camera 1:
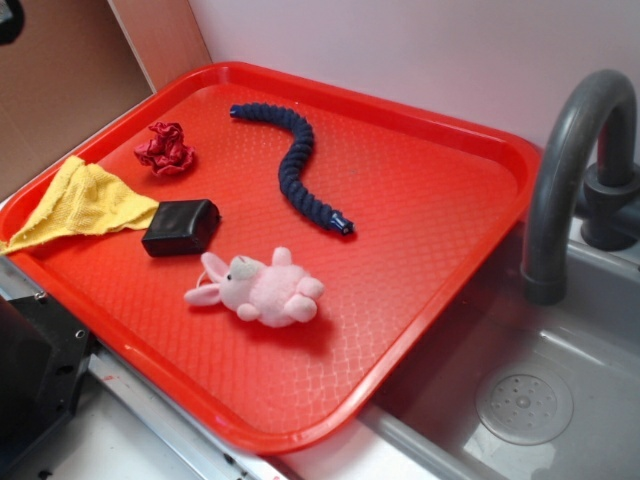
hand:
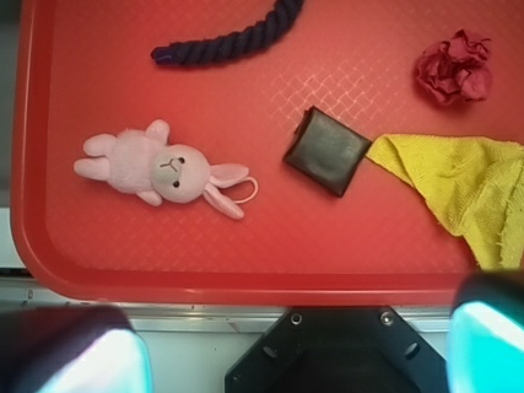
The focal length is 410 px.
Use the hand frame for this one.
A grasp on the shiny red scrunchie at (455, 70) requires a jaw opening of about 4.4 cm.
